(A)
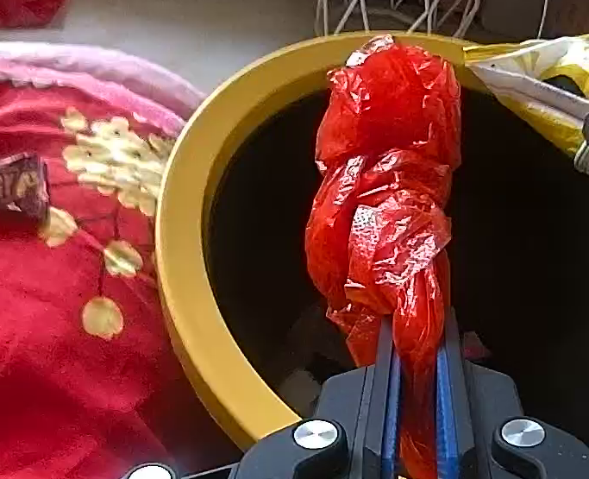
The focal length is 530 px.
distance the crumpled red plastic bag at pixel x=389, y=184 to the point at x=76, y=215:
0.139 m
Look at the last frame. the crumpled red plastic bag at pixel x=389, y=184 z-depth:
0.134 m
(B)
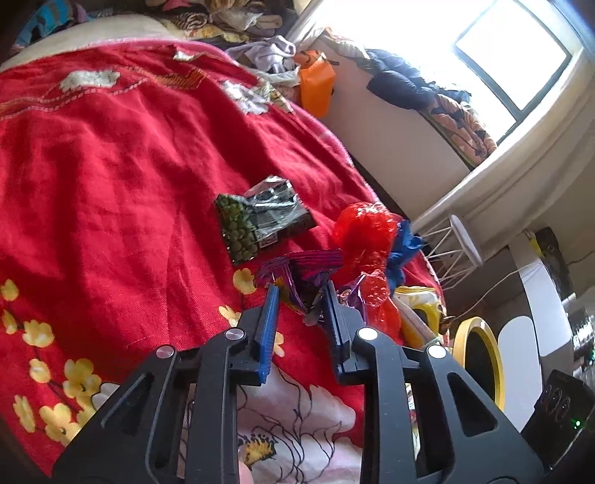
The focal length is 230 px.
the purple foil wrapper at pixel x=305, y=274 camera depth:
0.123 m
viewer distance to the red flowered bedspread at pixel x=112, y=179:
0.117 m
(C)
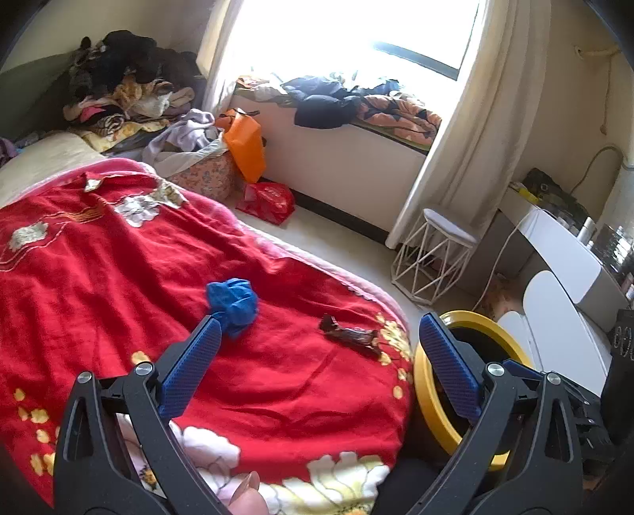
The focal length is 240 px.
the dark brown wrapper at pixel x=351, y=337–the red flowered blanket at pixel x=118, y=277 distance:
0.286 m
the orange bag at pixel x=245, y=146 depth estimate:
1.272 m
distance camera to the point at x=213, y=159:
1.173 m
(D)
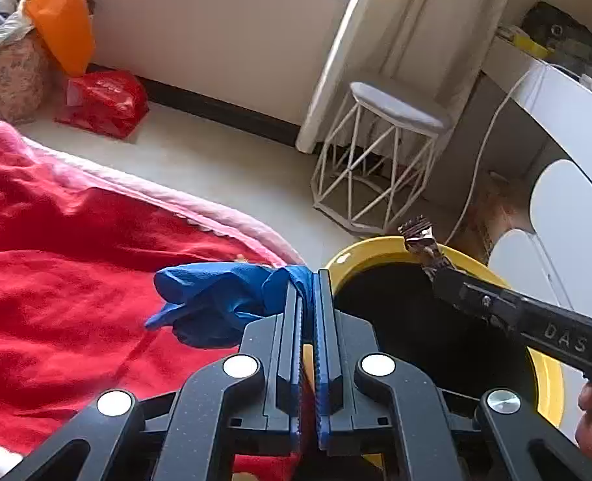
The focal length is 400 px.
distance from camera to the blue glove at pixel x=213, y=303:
0.134 m
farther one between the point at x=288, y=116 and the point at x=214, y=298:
the point at x=288, y=116
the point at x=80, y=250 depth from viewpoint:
0.302 m
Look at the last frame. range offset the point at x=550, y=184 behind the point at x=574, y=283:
0.139 m
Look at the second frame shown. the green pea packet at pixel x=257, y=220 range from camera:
0.152 m
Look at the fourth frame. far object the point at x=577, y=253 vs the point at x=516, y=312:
the point at x=577, y=253
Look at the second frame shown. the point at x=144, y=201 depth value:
0.127 m
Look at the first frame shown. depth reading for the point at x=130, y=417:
0.174 m
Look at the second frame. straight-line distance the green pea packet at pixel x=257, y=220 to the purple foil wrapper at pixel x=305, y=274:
0.053 m
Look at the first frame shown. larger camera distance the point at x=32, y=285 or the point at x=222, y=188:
the point at x=222, y=188
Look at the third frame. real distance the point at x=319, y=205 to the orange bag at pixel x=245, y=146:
0.613 m
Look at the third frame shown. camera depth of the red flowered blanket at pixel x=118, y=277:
0.218 m
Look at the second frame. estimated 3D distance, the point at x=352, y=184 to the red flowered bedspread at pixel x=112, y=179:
0.249 m
